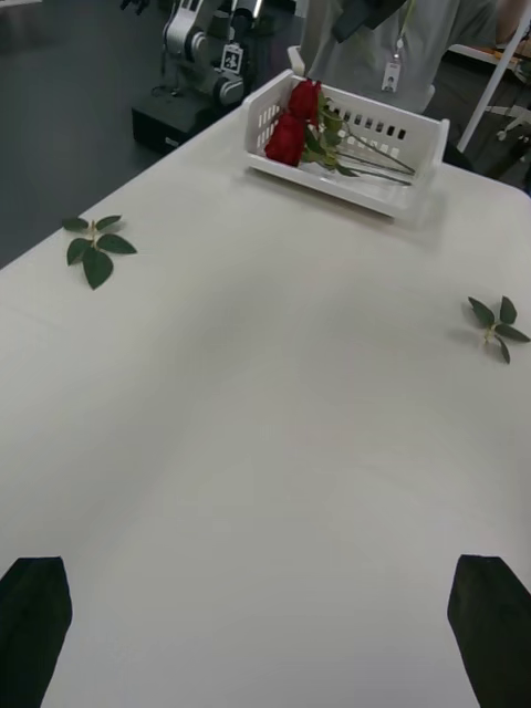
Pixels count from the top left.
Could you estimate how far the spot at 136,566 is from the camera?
36.9 centimetres
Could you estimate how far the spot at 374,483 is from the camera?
45.6 centimetres
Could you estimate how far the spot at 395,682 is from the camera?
34.5 centimetres
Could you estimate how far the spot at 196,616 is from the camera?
35.3 centimetres
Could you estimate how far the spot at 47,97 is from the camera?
262.6 centimetres
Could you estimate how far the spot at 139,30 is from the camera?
372.1 centimetres
